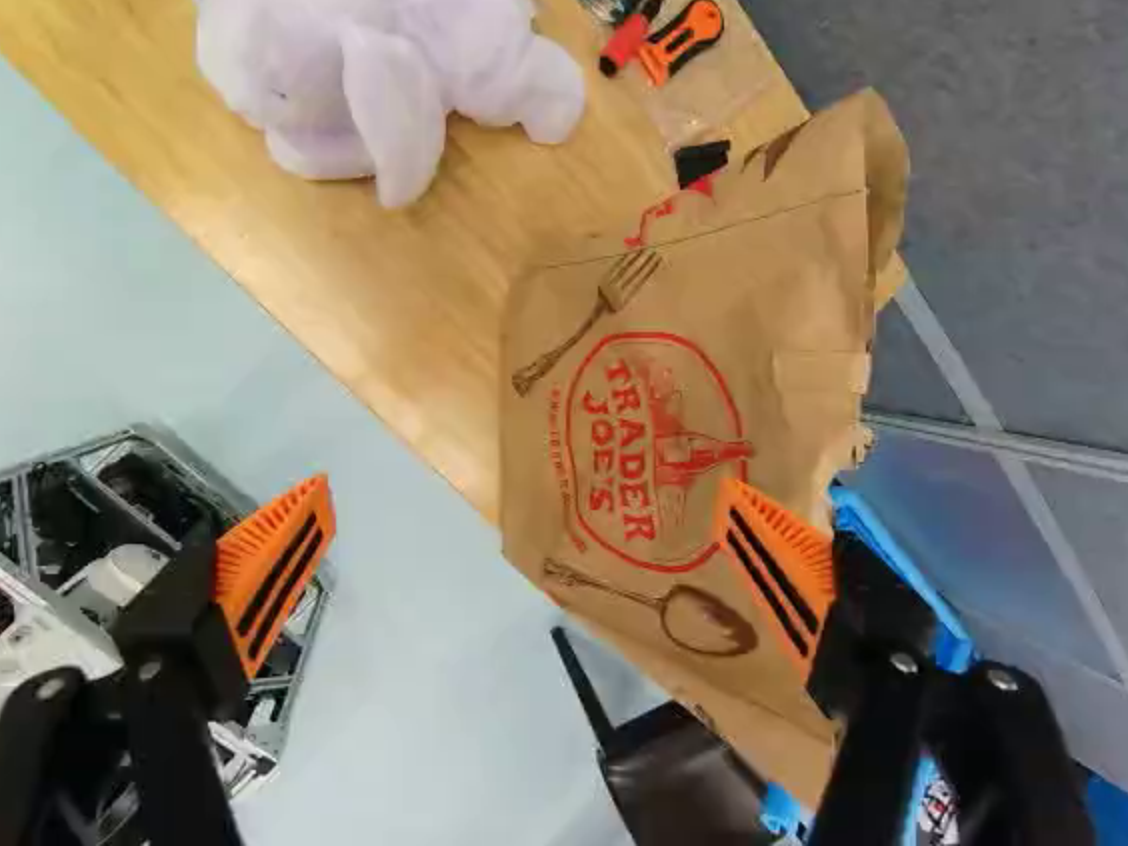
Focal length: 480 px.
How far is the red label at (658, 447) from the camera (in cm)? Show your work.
Physical size ~ 17.4 cm
Edges: (658, 333), (658, 569)
Apparent size = 569 - 333 = 236 px
Depth = focal length * physical size / apparent size = 480 * 17.4 / 236 = 35.4 cm
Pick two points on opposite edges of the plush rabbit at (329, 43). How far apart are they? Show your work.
Physical size ~ 24.5 cm
Edges: (201, 65), (532, 10)
Apparent size = sqrt((532 - 201)**2 + (65 - 10)**2) = 336 px
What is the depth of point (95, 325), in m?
0.996
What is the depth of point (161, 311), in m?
1.025
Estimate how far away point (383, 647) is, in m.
1.218
